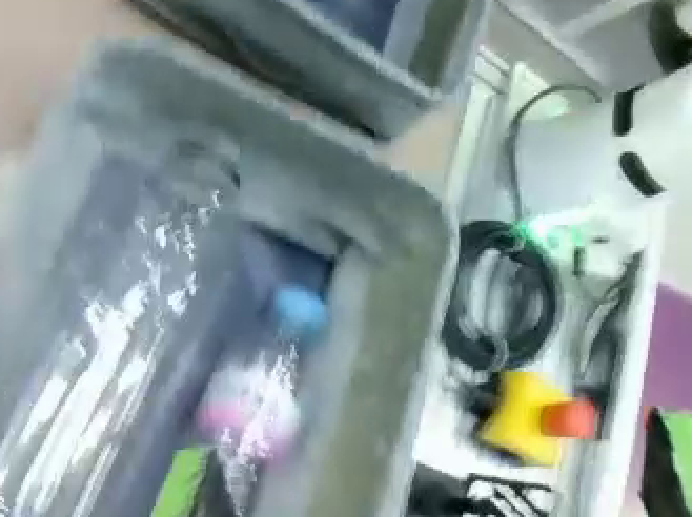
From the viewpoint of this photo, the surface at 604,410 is 0.830 m away.
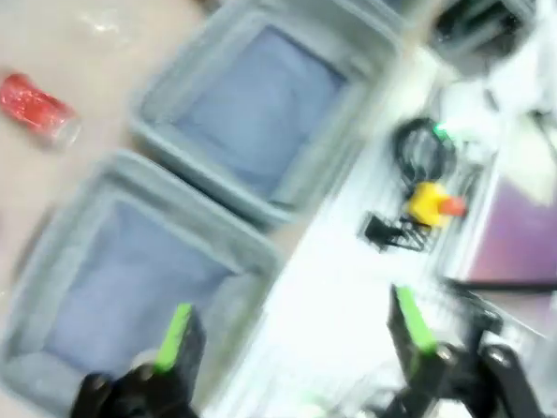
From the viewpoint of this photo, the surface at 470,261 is 0.668 m away.
